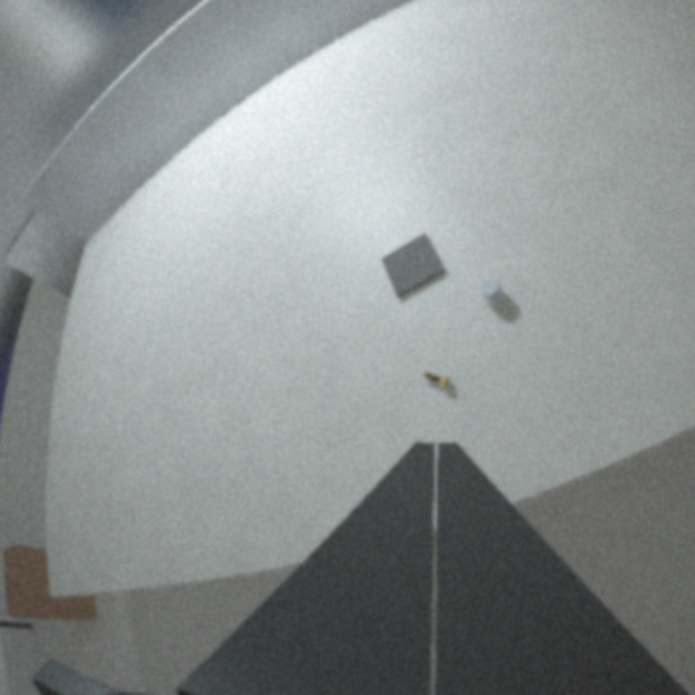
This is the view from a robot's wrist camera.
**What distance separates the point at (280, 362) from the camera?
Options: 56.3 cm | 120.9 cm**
56.3 cm

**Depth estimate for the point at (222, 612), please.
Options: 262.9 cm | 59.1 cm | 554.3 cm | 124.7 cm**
124.7 cm

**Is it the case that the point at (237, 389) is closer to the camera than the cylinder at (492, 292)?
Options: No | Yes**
No

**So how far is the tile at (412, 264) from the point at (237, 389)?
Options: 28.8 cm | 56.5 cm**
28.8 cm

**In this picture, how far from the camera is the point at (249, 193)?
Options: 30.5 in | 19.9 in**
30.5 in

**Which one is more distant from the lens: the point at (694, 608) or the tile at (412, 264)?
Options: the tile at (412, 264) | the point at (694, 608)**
the point at (694, 608)

